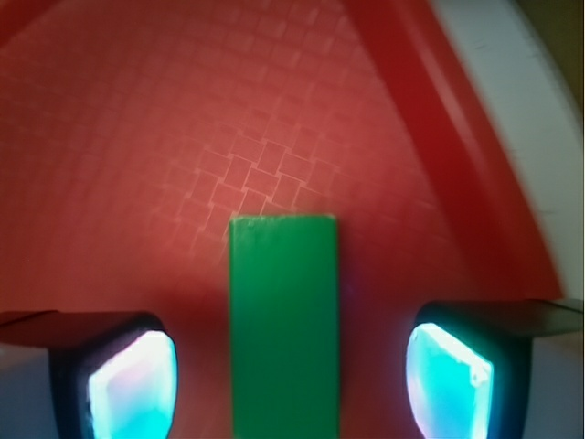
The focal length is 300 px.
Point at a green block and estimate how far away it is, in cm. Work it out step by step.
Position in the image: (283, 256)
Opposite edges: (230, 327), (338, 327)
Span in pixels = 338 - 230 = 108 px
Physical span ~ 3.0 cm
Distance = focal length * physical span / span in pixels = 300 * 3.0 / 108 = 8.3 cm
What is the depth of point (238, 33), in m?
0.102
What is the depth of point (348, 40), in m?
0.100
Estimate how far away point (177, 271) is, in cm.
10.3
